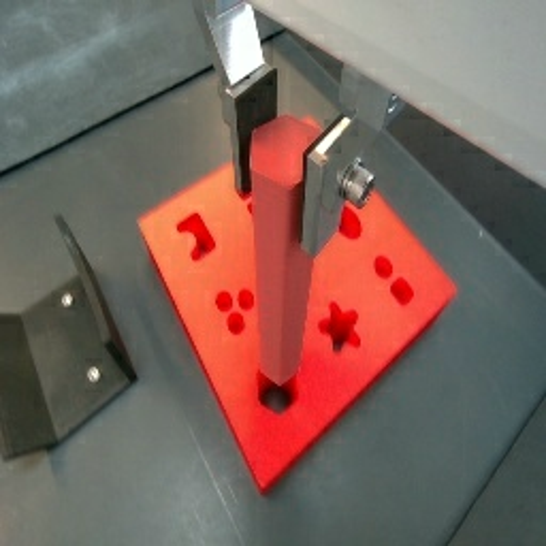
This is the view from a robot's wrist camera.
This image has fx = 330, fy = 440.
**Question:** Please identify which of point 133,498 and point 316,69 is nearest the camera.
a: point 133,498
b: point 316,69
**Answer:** a: point 133,498

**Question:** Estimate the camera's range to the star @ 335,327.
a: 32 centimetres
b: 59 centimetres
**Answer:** a: 32 centimetres

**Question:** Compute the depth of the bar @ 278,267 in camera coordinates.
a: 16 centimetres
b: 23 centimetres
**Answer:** a: 16 centimetres

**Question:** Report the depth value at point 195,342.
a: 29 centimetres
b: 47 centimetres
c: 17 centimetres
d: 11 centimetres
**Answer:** a: 29 centimetres

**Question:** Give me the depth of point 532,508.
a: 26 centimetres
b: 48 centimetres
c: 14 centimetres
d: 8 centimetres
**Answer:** a: 26 centimetres

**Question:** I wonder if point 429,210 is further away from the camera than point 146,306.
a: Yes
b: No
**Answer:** a: Yes

